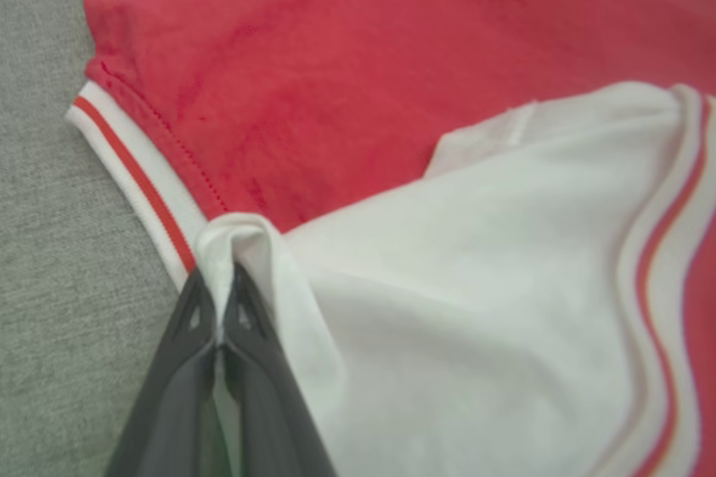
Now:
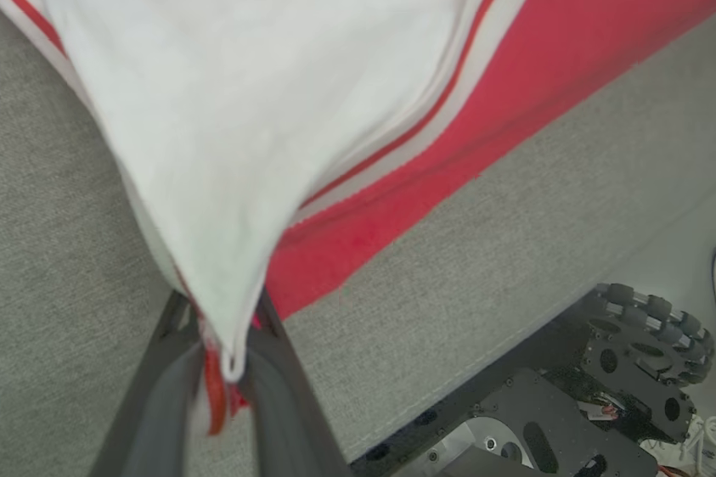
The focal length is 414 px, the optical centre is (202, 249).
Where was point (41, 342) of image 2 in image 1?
out of view
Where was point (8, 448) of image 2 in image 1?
out of view
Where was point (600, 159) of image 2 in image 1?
out of view
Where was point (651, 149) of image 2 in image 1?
out of view
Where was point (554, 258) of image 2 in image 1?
out of view
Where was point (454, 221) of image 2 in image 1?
out of view
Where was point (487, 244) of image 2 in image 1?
out of view
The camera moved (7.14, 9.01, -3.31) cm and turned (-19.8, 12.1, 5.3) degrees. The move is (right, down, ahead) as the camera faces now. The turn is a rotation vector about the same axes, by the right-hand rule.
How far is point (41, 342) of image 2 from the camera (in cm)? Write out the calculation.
Match in image 1: out of view, so can't triangulate
Depth by eye: about 12.8 cm
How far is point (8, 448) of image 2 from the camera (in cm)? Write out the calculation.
Match in image 1: out of view, so can't triangulate
Depth by eye: about 12.6 cm
